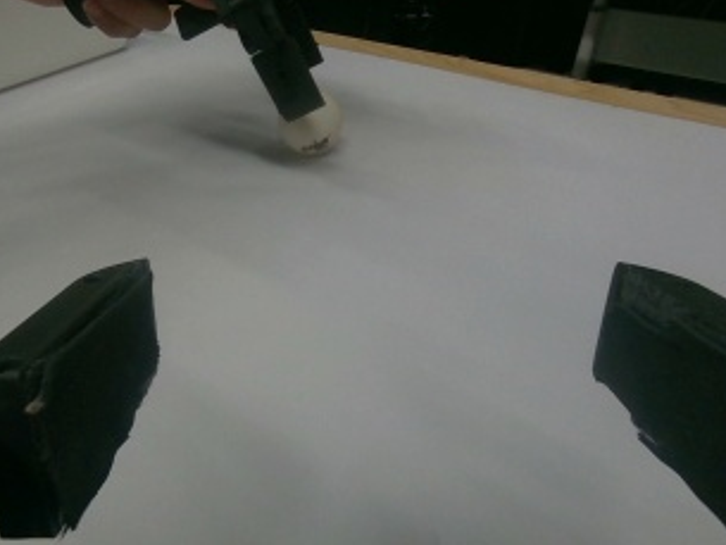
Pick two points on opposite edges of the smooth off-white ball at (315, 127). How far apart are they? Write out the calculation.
True size ≈ 3.7 cm
Edge pixels: (288, 147), (339, 111)
Size in pixels = √((339 − 288)² + (147 − 111)²) = 62 px
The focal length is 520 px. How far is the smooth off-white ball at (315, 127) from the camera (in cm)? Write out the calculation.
Depth = focal length × true size / size in pixels = 520 × 3.7 / 62 = 31.0 cm
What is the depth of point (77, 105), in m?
0.397
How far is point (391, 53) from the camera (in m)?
0.539
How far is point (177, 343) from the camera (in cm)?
21.0
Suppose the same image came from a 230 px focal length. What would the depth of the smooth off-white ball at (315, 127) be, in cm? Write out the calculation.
Depth = focal length × true size / size in pixels = 230 × 3.7 / 62 = 13.7 cm
